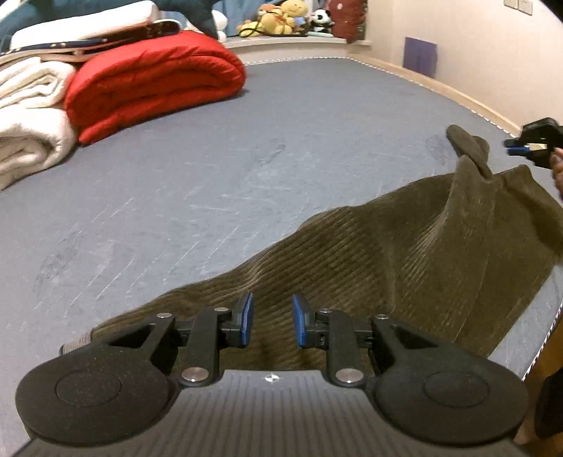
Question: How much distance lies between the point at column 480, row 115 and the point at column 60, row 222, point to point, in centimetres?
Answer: 137.4 centimetres

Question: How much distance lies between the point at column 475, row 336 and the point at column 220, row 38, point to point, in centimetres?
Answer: 147.6 centimetres

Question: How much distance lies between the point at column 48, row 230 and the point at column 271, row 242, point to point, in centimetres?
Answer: 45.4 centimetres

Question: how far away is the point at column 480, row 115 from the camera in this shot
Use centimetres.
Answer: 72.4 centimetres

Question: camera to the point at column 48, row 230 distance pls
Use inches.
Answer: 15.1 inches

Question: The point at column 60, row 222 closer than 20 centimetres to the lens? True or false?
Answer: false

